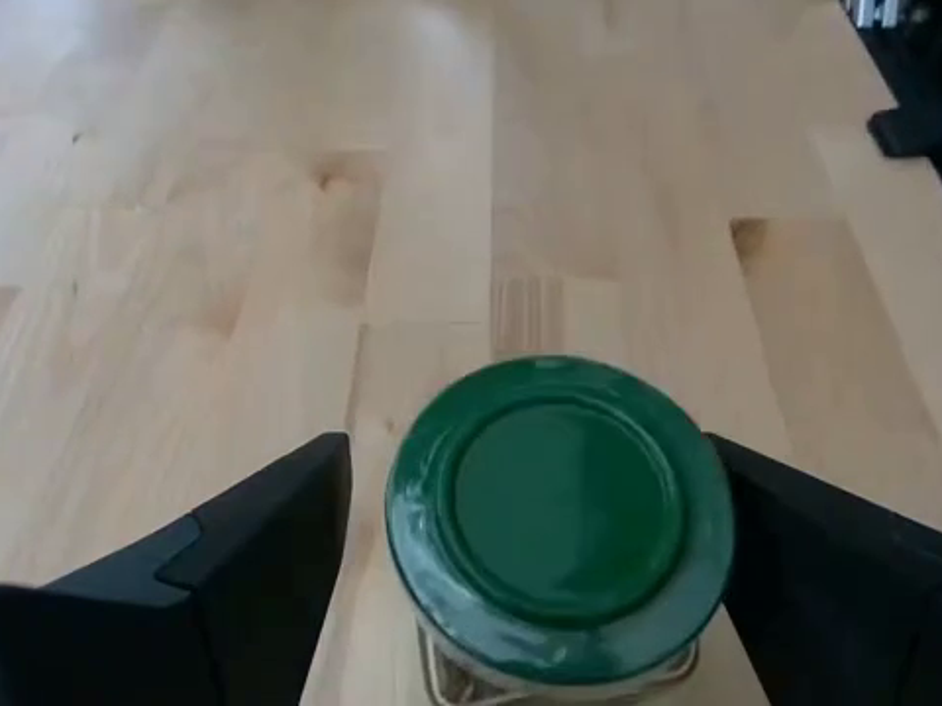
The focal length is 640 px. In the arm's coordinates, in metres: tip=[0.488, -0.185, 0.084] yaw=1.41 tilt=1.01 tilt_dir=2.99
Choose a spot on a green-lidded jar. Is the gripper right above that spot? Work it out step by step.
Green-lidded jar: pixel (560, 506)
Where the gripper would land: (513, 470)
Offset right in the image ≈ 0.004 m
Offset up in the image ≈ -0.017 m
Image right, in the arm's axes = (cos(yaw), sin(yaw)) = (cos(1.41), sin(1.41)) = (0.160, 0.987)
Image up, in the arm's axes = (-sin(yaw), cos(yaw)) = (-0.987, 0.160)
Move = offset right * image right + offset up * image up = 0.004 * (0.160, 0.987) + (-0.017) * (-0.987, 0.160) = (0.017, 0.001) m
New position = tip + move = (0.488, -0.185) + (0.017, 0.001) = (0.505, -0.184) m
Length of the move = sqrt(0.017^2 + 0.001^2) = 0.017 m
Lined up (within 0.02 m)? 0.017 < 0.02, so yes
